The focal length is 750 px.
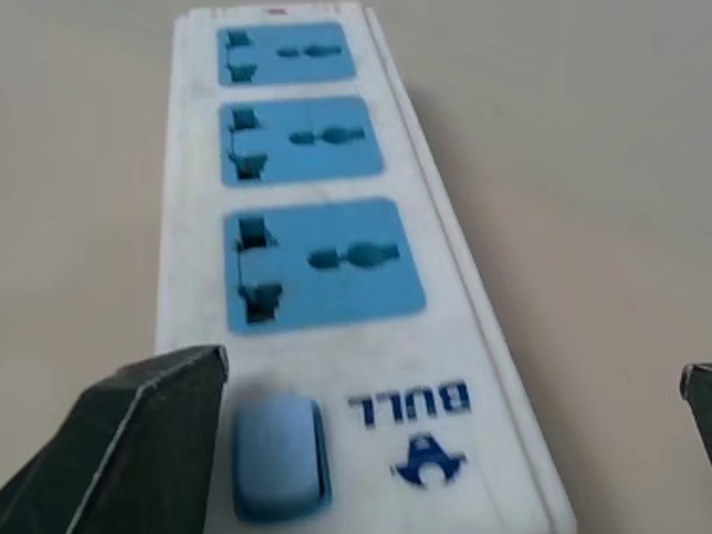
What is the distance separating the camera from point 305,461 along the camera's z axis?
0.322 ft

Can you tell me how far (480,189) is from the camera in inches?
7.94

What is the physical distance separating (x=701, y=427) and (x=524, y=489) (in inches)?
0.97

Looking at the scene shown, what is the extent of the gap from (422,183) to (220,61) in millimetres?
68

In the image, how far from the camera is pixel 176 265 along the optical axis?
133mm

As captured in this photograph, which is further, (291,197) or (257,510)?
(291,197)

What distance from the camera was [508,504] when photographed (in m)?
0.096

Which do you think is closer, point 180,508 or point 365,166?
point 180,508

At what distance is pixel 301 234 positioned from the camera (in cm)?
13.8

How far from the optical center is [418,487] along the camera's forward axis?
0.098 metres

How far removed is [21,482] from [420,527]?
1.95 inches

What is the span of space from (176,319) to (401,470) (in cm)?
4.4

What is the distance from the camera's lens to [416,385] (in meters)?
0.111

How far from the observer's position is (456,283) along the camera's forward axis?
0.128 m

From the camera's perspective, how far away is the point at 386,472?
3.94 inches

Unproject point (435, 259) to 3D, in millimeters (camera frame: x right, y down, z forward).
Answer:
(14, -1, 133)

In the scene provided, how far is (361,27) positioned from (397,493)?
0.141m

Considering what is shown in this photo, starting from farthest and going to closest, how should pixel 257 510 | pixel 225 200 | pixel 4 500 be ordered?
pixel 225 200 → pixel 257 510 → pixel 4 500

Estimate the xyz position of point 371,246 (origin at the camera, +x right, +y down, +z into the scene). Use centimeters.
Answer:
(0.3, -0.4, 13.7)

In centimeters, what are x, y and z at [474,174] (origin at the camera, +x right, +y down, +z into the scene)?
(3.3, -2.5, 20.7)

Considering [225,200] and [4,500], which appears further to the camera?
[225,200]

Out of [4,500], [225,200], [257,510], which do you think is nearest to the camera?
[4,500]
